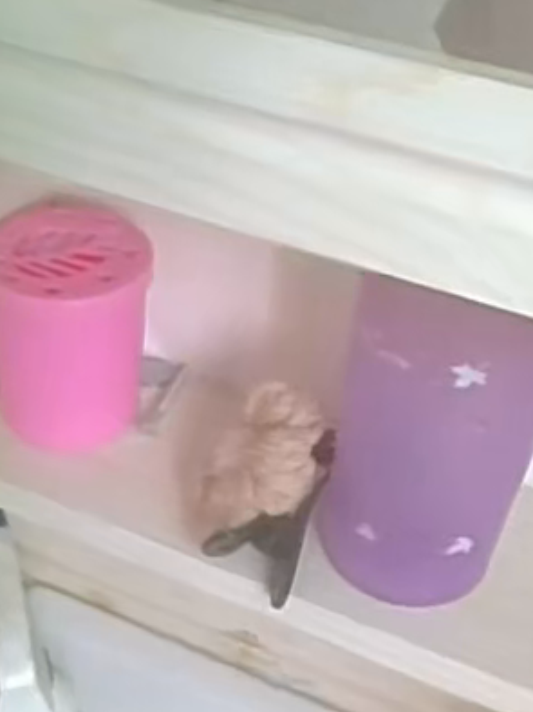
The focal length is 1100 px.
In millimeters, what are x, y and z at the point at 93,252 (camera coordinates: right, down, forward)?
(-66, -38, 418)

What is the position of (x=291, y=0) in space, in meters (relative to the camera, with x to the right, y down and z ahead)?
(0.043, -0.670, 2.206)

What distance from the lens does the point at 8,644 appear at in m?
0.402

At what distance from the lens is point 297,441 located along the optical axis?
385mm

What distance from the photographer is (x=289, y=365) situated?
45.0cm

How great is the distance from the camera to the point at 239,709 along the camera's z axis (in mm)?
616

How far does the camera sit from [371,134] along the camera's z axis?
0.262m

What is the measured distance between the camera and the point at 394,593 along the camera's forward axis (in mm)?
390

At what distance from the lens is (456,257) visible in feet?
0.886

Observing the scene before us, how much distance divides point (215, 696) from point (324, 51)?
0.445 m

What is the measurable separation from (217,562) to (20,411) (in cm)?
10.2

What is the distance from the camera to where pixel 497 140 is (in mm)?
252

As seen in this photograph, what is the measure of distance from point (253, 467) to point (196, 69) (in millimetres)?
161

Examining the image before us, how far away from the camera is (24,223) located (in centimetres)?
42.8

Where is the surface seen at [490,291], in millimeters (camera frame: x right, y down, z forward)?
(53, -15, 270)

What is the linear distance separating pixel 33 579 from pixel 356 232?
407 mm
